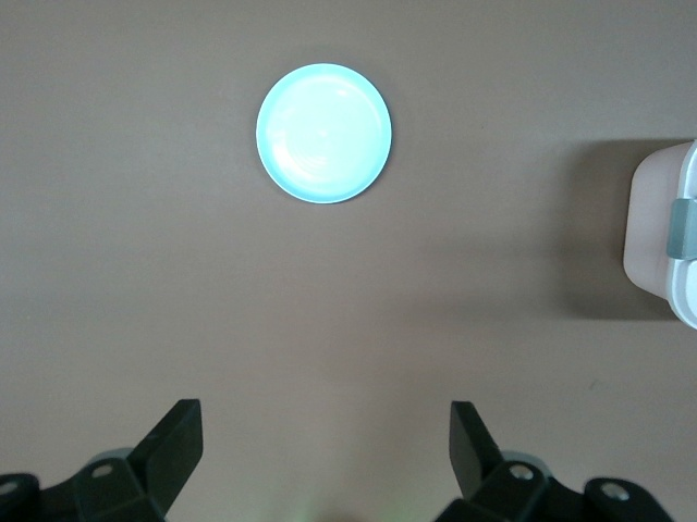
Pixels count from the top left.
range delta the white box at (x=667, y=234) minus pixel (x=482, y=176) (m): -0.11
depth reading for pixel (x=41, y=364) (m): 0.67
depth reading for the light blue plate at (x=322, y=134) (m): 0.59
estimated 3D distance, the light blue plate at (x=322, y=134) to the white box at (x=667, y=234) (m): 0.44
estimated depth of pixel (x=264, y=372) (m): 0.66
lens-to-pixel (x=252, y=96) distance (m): 0.59
